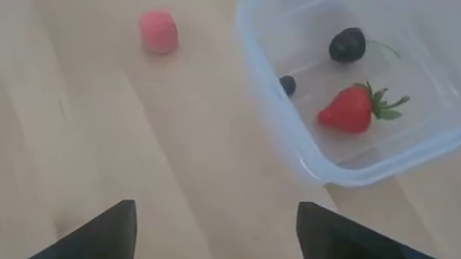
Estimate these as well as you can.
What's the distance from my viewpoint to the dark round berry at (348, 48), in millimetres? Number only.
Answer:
252
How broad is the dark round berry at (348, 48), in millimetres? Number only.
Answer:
26
